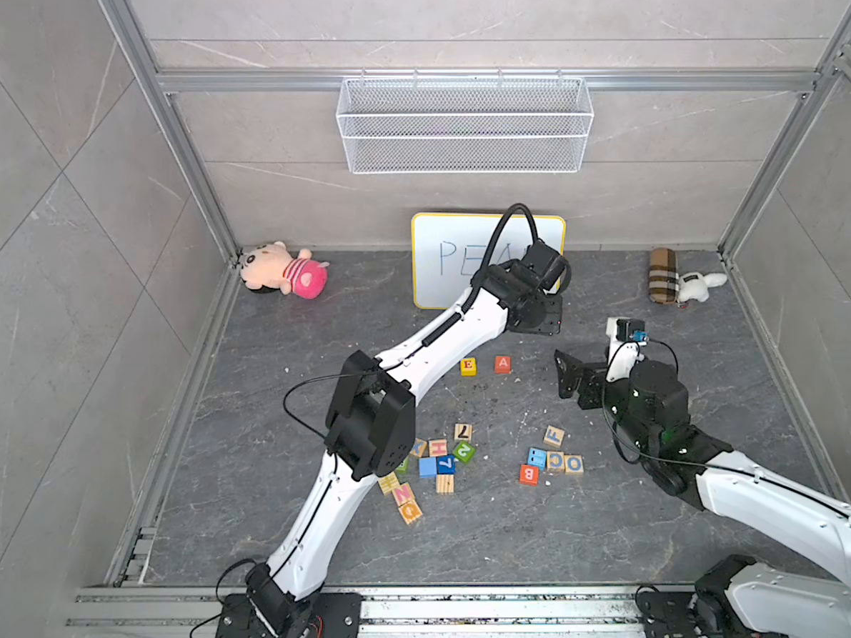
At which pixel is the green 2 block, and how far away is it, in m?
(464, 451), 0.906 m
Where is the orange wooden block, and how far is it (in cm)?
(410, 511), 84.2 cm
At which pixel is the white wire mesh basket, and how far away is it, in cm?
(384, 133), 95.5 cm
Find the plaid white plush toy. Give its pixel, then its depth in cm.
(666, 286), 111.9 cm
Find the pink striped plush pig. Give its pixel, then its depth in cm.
(265, 267), 110.0 cm
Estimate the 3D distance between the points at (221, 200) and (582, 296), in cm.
83.1
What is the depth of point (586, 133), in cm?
89.1
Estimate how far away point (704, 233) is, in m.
1.255
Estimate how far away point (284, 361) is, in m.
1.041
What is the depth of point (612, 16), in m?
0.866
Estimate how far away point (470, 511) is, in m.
0.855
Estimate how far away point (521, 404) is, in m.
0.978
